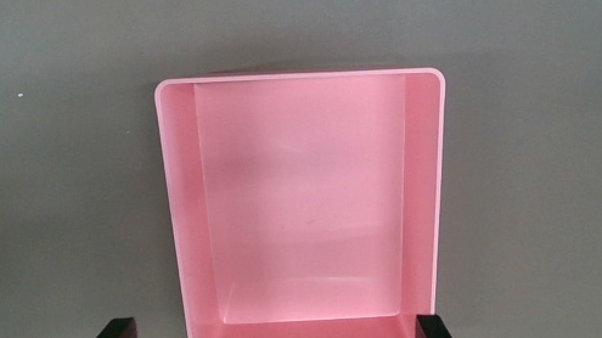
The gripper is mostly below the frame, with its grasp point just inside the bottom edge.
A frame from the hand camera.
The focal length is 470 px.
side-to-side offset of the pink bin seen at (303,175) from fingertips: To be in line with the pink bin seen at (303,175), the fingertips should slide 0.9 cm to the right.
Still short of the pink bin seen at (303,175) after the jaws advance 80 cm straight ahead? no
